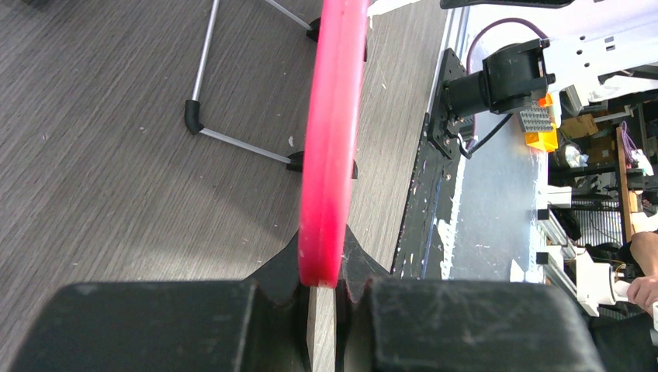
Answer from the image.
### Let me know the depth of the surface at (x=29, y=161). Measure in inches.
7.5 inches

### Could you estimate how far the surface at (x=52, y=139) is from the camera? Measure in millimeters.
199 millimeters

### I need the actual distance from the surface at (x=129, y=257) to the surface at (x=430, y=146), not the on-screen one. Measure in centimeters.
41.7 centimeters

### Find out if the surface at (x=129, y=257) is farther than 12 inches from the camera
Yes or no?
no

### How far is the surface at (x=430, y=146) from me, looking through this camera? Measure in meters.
0.505 meters

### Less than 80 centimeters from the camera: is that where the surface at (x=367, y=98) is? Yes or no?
yes

